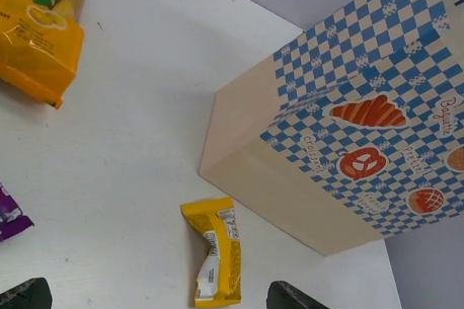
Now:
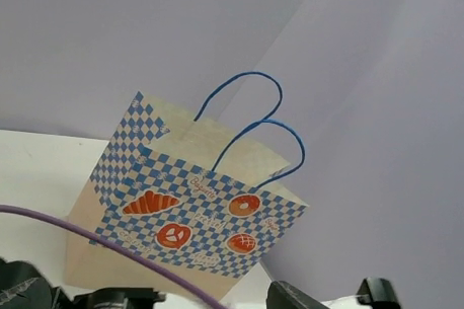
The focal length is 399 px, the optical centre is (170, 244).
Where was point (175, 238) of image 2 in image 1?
[362, 167]
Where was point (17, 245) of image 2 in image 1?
[153, 114]
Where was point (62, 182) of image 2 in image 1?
[207, 47]
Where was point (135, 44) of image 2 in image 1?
out of view
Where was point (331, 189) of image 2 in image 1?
out of view
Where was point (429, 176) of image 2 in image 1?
out of view
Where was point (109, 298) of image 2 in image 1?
moved
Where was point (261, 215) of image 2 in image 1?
out of view
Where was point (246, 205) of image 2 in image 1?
out of view
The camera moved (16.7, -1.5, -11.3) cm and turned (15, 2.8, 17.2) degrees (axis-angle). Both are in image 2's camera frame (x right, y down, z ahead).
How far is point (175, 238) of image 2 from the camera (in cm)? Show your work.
Match in image 1: (362, 167)
Lens distortion: small
Without the rotation = (362, 167) rotated by (-15, -2.8, -17.2) degrees = (319, 224)
Disparity in x = 319 - 175 = 144 px
Pixels from centre = 319 - 170 = 149 px
Depth = (focal length × move right - pixels from centre × move ahead) / disparity = (399 × 16.7 - 149 × (-11.3)) / 144 = (6663.3 - (-1683.7)) / 144 = 8347 / 144 = 58.0 cm
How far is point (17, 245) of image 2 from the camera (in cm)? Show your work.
Match in image 1: (153, 114)
Lens distortion: small
Without the rotation = (153, 114) rotated by (-15, -2.8, -17.2) degrees = (114, 234)
Disparity in x = 114 - 17 = 97 px
Pixels from centre = 114 - 170 = -56 px
Depth = (focal length × move right - pixels from centre × move ahead) / disparity = (399 × 16.7 - (-56) × (-11.3)) / 97 = (6663.3 - 632.8) / 97 = 6030.5 / 97 = 62.2 cm
